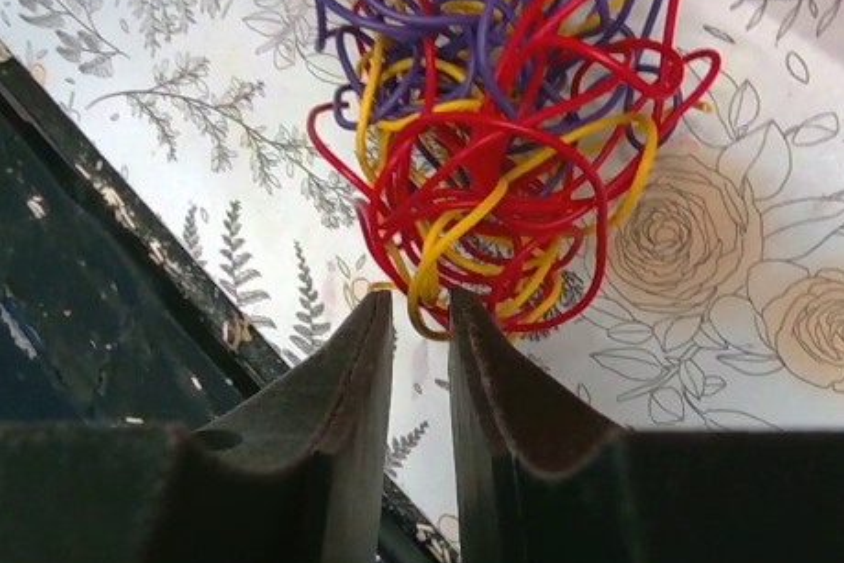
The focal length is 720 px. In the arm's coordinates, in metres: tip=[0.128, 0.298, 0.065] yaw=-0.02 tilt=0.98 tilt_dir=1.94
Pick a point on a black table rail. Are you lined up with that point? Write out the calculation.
Black table rail: pixel (4, 244)
Spot straight below the gripper: (427, 306)
Error right in the picture ~ -0.236 m
Error up in the picture ~ 0.006 m
Picture right, in the arm's axes = (cos(yaw), sin(yaw)) = (cos(-0.02), sin(-0.02)) = (1.000, -0.020)
Picture up, in the arm's axes = (-sin(yaw), cos(yaw)) = (0.020, 1.000)
Move = error right * picture right + error up * picture up = -0.236 * (1.000, -0.020) + 0.006 * (0.020, 1.000) = (-0.236, 0.011) m
New position = tip + move = (0.128, 0.298) + (-0.236, 0.011) = (-0.108, 0.309) m
Length of the move = sqrt((-0.236)**2 + 0.011**2) = 0.236 m
Lined up (within 0.02 m)? 0.236 >= 0.02, so no
